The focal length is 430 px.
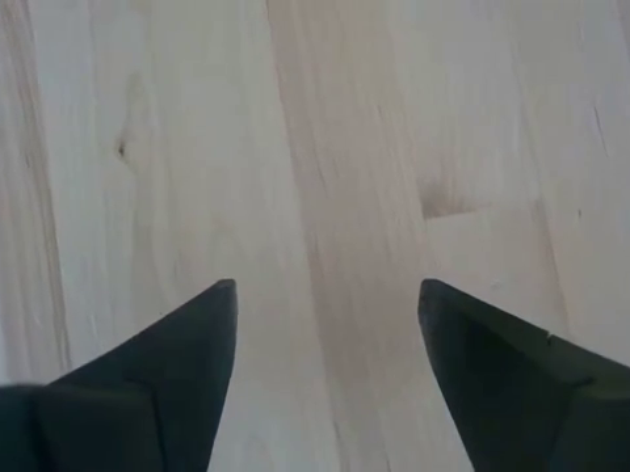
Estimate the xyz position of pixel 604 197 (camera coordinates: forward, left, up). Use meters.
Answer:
(0.174, -0.114, 0.015)

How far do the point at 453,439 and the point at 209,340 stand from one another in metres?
0.120

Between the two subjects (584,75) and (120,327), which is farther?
(584,75)

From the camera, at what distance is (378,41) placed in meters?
0.173

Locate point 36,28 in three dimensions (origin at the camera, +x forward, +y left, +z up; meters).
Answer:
(0.163, 0.113, 0.084)

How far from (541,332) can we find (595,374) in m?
0.015

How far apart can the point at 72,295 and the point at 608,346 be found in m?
0.206

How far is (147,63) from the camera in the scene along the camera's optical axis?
165 mm

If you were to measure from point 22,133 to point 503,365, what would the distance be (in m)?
0.181

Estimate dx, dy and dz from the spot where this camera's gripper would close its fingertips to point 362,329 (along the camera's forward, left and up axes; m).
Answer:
(0.054, -0.014, -0.017)

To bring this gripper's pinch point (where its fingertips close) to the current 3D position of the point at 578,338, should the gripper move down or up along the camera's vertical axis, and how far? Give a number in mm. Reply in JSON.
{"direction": "down", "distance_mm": 21}

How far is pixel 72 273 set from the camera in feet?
0.514

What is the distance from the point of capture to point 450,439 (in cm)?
16.2

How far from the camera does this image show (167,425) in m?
0.065

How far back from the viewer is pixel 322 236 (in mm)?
165

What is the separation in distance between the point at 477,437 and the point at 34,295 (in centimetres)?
15.6

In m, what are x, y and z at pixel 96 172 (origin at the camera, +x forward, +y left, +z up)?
(0.160, 0.085, 0.025)

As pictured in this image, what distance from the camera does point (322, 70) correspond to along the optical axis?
0.559 ft

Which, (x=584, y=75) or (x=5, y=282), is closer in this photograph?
(x=5, y=282)

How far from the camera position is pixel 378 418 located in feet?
0.529

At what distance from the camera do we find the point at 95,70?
0.164 meters

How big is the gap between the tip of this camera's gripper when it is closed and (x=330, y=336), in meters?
0.056

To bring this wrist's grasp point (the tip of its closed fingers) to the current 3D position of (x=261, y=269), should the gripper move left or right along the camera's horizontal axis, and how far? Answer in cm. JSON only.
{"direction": "left", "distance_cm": 2.4}

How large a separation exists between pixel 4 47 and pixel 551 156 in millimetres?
223
